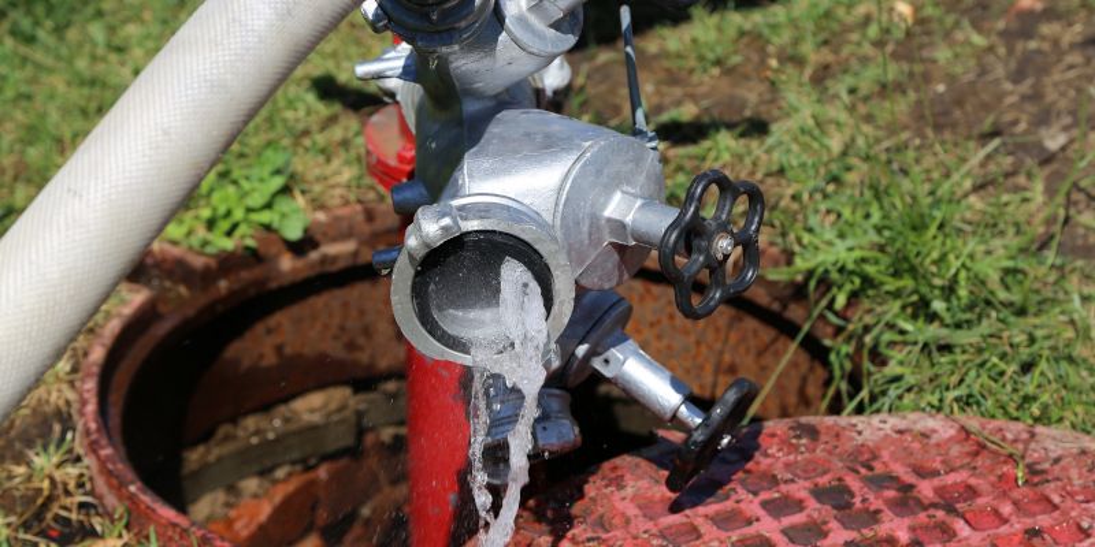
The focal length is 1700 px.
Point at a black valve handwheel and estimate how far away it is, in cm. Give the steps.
Location: (712, 244)
Endpoints: (689, 317), (728, 177)
Span in pixels = √((728 − 689)² + (317 − 177)²) = 145 px
Actual span ≈ 9.2 cm
Distance from the camera = focal length × actual span / span in pixels = 1700 × 9.2 / 145 = 107.9 cm
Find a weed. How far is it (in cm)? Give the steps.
Location: (241, 205)
Endpoints: (167, 238), (288, 183)
Span in pixels = √((288 − 167)² + (238 − 183)²) = 133 px
Actual span ≈ 13.6 cm
Distance from the camera = focal length × actual span / span in pixels = 1700 × 13.6 / 133 = 173.8 cm
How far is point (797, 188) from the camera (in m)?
1.714
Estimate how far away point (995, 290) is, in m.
1.556
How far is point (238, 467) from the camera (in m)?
1.934
